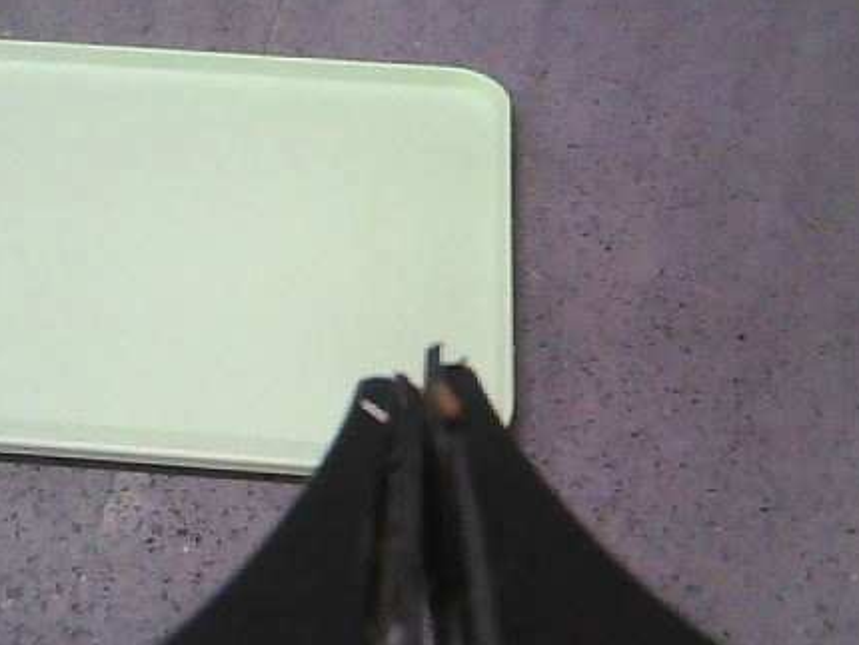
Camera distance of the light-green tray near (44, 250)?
It's roughly 17.0 inches from the lens.

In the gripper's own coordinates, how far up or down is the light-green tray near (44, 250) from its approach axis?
Move 4.3 inches down.

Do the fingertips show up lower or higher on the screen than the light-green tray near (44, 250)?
The fingertips are lower in the picture.

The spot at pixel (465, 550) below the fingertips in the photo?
Yes.

